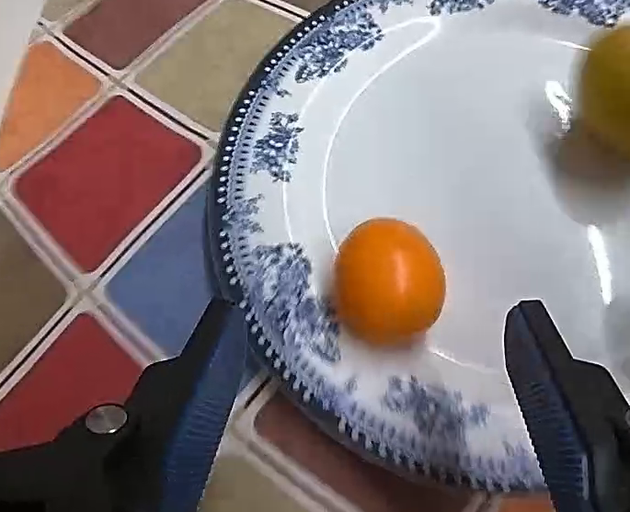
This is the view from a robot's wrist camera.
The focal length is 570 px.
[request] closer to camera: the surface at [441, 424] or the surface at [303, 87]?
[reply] the surface at [441, 424]
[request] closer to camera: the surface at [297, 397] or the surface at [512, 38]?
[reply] the surface at [297, 397]
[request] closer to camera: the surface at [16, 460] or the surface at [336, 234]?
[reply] the surface at [16, 460]
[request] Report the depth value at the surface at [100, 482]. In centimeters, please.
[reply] 7.2 cm
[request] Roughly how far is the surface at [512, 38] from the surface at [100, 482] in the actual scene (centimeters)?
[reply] 21.5 cm
